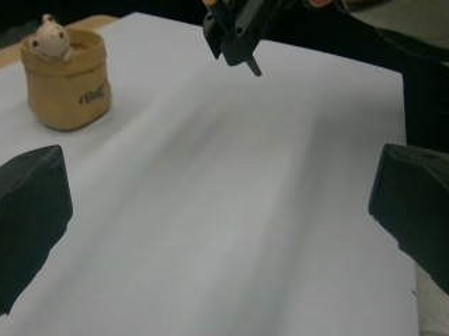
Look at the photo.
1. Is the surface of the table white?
Yes, the tabletop is covered by a white surface.
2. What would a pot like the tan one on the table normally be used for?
It would normally be used to hold a small plant or little items.
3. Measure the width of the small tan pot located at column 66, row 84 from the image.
75 mm
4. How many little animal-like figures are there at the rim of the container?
There is one little figure at the rim.
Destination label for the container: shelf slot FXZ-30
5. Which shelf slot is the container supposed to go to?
Shelf slot FXZ-30
